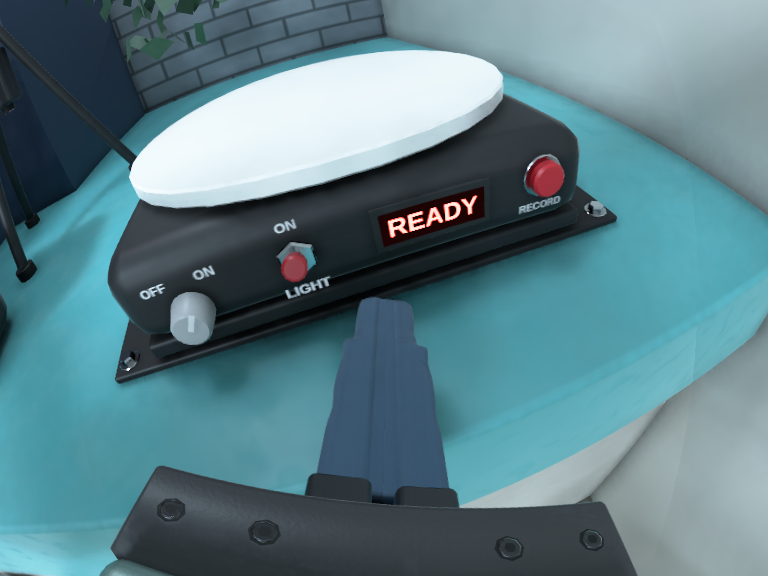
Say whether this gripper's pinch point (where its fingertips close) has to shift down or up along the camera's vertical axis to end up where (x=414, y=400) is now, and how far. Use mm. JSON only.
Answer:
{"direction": "down", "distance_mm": 17}

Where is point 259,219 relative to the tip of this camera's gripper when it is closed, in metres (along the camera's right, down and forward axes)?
(-0.062, -0.046, 0.023)

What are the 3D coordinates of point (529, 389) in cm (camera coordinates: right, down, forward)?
(7.0, 4.9, 17.9)

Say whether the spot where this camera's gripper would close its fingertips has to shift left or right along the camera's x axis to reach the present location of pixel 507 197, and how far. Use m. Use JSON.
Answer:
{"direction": "right", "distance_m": 0.070}

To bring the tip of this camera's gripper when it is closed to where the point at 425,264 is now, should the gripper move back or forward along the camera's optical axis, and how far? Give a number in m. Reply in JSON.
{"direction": "forward", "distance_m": 0.067}

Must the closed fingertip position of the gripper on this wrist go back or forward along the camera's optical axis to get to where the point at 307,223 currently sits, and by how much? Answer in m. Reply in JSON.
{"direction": "forward", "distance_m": 0.026}

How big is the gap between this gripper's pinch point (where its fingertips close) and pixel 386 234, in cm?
5.6

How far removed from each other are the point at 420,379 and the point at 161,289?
0.152 meters

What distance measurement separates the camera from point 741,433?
30.6 centimetres

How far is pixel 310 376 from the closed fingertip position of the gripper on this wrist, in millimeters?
66

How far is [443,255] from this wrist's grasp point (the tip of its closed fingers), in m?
0.082

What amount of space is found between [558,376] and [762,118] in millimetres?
301

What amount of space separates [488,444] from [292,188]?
15.6cm

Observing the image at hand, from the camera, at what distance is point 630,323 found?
0.193 metres

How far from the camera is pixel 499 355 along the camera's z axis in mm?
196

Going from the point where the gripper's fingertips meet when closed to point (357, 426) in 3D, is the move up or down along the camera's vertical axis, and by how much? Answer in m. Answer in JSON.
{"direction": "down", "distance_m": 0.020}

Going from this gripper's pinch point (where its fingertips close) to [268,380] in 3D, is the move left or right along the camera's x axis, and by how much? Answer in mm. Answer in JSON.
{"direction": "left", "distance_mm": 64}

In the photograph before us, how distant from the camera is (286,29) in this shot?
1020 mm

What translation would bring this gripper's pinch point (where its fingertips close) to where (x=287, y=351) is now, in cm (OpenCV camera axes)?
(-5.6, 2.4, 5.5)

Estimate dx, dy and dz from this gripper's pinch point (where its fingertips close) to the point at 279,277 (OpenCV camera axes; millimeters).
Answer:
(-56, -18, 40)
